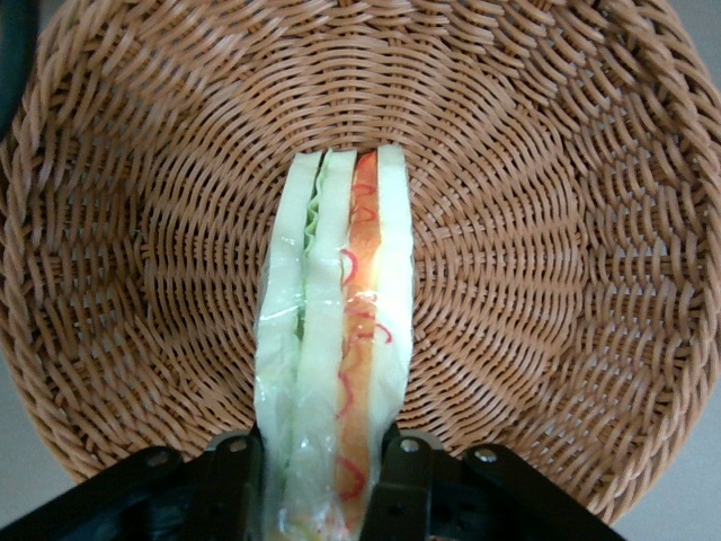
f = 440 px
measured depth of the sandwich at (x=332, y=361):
12.9 centimeters.
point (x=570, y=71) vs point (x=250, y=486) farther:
Point (x=570, y=71).
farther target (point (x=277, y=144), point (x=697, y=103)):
Point (x=277, y=144).
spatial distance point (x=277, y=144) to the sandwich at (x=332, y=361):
11.6 centimeters.
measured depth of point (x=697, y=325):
17.0 centimeters.
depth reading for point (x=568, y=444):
20.1 centimeters.
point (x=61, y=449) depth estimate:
17.9 centimeters.
